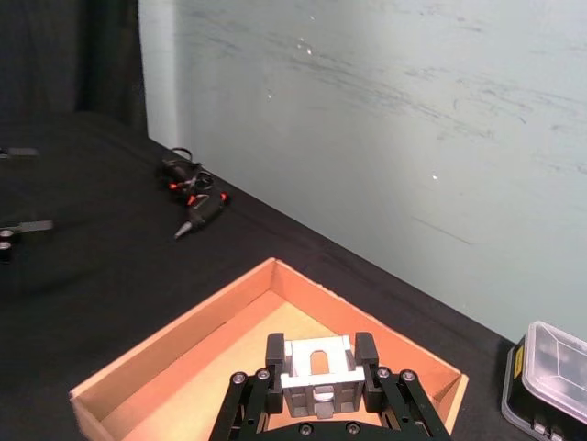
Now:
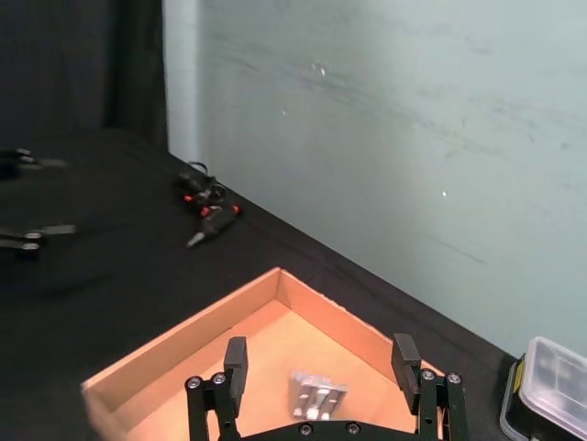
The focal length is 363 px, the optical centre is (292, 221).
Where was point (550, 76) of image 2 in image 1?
[543, 56]
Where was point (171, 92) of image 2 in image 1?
[149, 73]
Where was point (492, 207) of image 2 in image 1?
[483, 190]
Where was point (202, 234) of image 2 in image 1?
[189, 224]
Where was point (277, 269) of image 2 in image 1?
[272, 260]
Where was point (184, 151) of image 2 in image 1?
[165, 136]
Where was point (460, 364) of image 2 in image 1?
[458, 350]
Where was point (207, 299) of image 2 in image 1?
[199, 292]
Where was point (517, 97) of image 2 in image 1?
[509, 78]
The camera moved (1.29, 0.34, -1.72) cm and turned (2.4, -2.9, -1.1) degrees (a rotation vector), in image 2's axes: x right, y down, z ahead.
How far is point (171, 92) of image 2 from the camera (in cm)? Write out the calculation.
In image 1: (149, 73)
Lens distortion: small
Corrected for the turn = (149, 73) rotated by (-2.4, 2.9, 1.1) degrees = (175, 90)
Parallax in x = 175 − 171 = 4 px, too small to triangulate
Depth ≈ 98.0 cm
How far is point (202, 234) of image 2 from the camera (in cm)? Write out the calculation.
In image 1: (189, 224)
Lens distortion: small
Corrected for the turn = (189, 224) rotated by (-2.4, 2.9, 1.1) degrees = (208, 237)
Parallax in x = 208 − 202 = 6 px, too small to triangulate
Depth ≈ 45.4 cm
